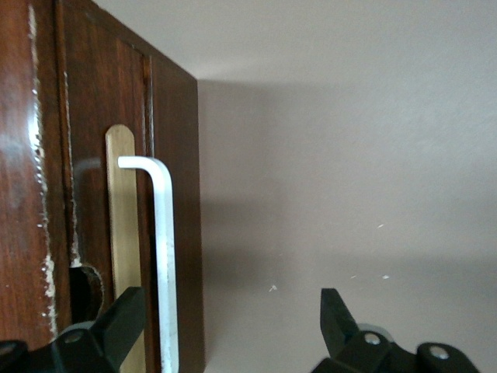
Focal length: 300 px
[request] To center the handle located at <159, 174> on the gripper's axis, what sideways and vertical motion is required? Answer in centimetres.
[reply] Left: 4.7 cm, up: 6.9 cm
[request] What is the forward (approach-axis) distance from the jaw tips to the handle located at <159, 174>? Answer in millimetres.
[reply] 32 mm
